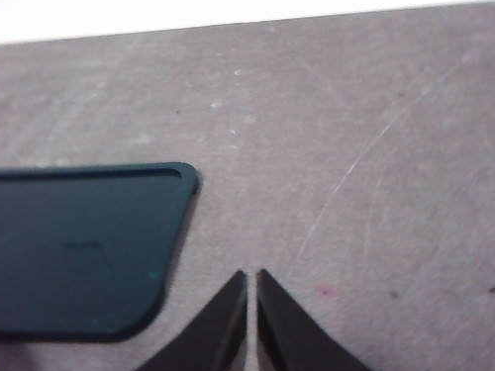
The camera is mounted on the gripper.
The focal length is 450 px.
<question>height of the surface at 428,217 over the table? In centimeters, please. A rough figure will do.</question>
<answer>0cm.</answer>
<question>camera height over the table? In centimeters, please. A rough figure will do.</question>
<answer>20cm.</answer>
